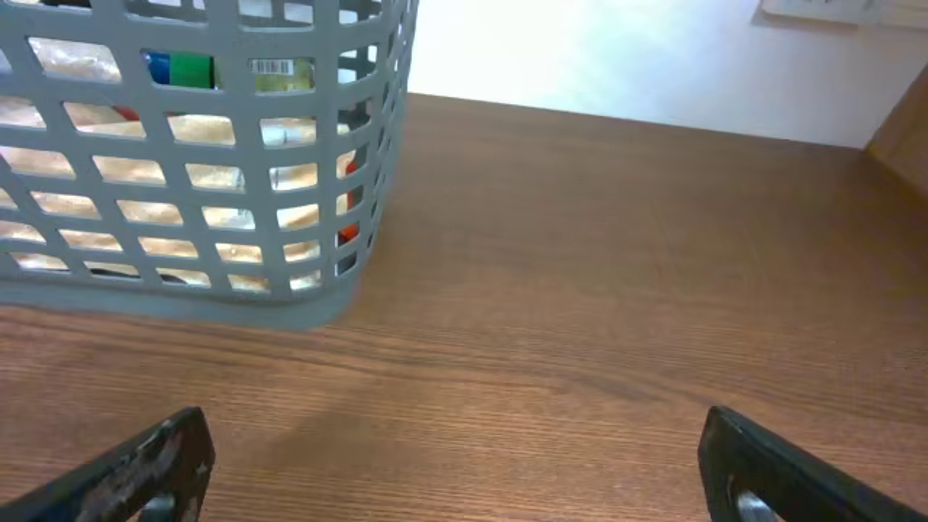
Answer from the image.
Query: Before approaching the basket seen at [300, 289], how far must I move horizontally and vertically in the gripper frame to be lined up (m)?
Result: 0.091m to the left, then 0.055m down
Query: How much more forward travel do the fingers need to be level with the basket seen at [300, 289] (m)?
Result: 0.164m
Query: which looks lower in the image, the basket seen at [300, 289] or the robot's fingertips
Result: The robot's fingertips
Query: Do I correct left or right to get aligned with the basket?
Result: Left
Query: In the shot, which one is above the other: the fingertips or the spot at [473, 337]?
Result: The spot at [473, 337]
